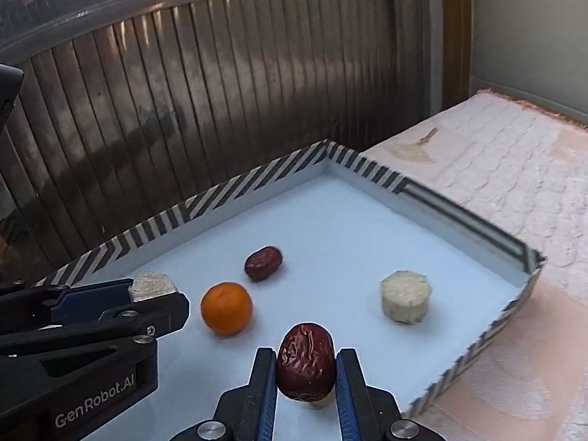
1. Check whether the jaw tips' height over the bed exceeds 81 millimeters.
No.
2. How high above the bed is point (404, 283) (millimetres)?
22
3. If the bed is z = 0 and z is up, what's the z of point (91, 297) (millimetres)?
73
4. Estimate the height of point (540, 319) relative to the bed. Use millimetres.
0
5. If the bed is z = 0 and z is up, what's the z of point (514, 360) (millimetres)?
0
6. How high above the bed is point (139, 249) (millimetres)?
20
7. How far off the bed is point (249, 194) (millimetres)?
19
